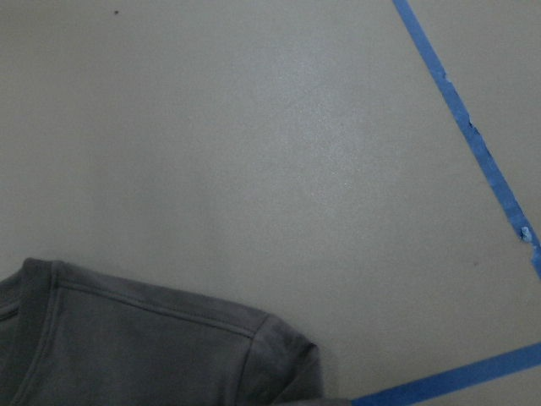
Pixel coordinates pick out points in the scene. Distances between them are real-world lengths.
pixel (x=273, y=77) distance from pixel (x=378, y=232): 13.4 centimeters
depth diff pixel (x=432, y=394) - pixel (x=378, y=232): -3.3 centimeters
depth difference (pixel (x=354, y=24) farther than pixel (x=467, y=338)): 8.4 centimeters
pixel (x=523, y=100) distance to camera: 25.6 centimeters
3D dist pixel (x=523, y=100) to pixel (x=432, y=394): 19.4 centimeters
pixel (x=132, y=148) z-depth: 27.3 centimeters
